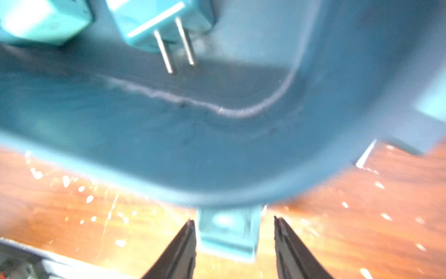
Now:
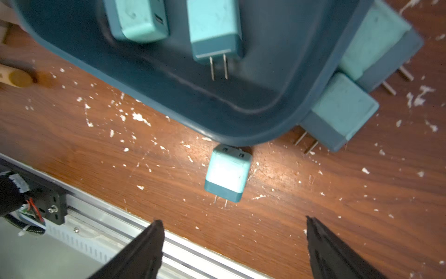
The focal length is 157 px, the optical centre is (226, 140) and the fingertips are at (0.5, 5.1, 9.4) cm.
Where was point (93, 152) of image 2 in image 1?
[53, 209]
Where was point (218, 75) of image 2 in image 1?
[182, 64]
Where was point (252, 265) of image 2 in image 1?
out of view
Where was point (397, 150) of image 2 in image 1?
out of view
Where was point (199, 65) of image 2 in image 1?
[149, 55]
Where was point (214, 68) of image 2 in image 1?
[171, 52]
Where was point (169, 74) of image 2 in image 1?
[112, 81]
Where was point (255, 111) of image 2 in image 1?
[254, 109]
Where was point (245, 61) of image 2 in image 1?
[220, 30]
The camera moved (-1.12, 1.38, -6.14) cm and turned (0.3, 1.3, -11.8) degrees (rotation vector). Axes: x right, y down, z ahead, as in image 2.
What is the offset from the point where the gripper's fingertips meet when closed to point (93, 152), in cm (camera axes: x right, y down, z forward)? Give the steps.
Same point in image 1: (53, 209)
Lens distortion: small
Corrected for the turn = (53, 209) rotated by (-0.3, -1.3, 11.8) degrees = (34, 174)
Disparity in x = 34 - 93 = -59 px
Pixels from centre = 34 - 226 = -192 px
Depth = (focal length * move right - pixels from centre * move ahead) / disparity = (157 * (-1.12) - (-192) * (-6.14)) / (-59) = (-175.84 - 1178.88) / (-59) = -1354.72 / (-59) = 23.0 cm
Right of the camera = (x - centre x) * depth / focal length = (93 - 226) * 23.0 / 157 = -19.5 cm
Down from the camera = (y - centre y) * depth / focal length = (152 - 140) * 23.0 / 157 = 1.8 cm
Offset = (right, down, depth) - fingertips = (-19.5, 1.8, 23.0) - (0.5, 5.1, 9.4) = (-20.0, -3.3, 13.6) cm
Between the fingers? no
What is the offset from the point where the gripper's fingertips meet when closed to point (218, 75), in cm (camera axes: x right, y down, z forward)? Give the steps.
Same point in image 1: (182, 64)
Lens distortion: small
Corrected for the turn = (182, 64) rotated by (-0.3, -1.3, 11.8) degrees = (195, 57)
Disparity in x = 195 - 218 = -23 px
Pixels from centre = 195 - 226 = -31 px
Depth = (focal length * move right - pixels from centre * move ahead) / disparity = (157 * (-1.12) - (-31) * (-6.14)) / (-23) = (-175.84 - 190.34) / (-23) = -366.18 / (-23) = 15.9 cm
Right of the camera: about -0.8 cm
Down from the camera: about -6.1 cm
Offset = (right, down, depth) - fingertips = (-0.8, -6.1, 15.9) - (0.5, 5.1, 9.4) = (-1.3, -11.2, 6.5) cm
Between the fingers? no
